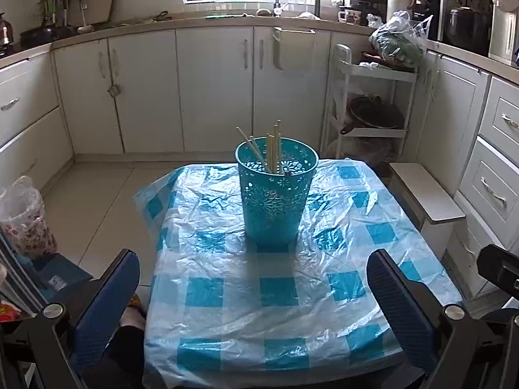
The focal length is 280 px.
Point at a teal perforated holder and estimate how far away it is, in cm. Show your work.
Location: (276, 195)
Edges: (241, 197), (309, 188)
Size in pixels = √((309 - 241)² + (197 - 188)²) = 69 px
Physical size ≈ 10.9 cm
Distance from the camera = focal length × physical size / size in pixels = 280 × 10.9 / 69 = 44.2 cm
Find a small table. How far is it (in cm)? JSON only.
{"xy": [207, 333], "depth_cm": 33.4}
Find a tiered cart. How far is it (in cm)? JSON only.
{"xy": [373, 133], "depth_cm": 119.4}
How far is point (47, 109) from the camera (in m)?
1.22
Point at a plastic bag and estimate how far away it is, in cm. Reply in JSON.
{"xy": [23, 213], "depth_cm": 76.3}
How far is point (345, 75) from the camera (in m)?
1.08
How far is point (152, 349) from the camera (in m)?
0.30
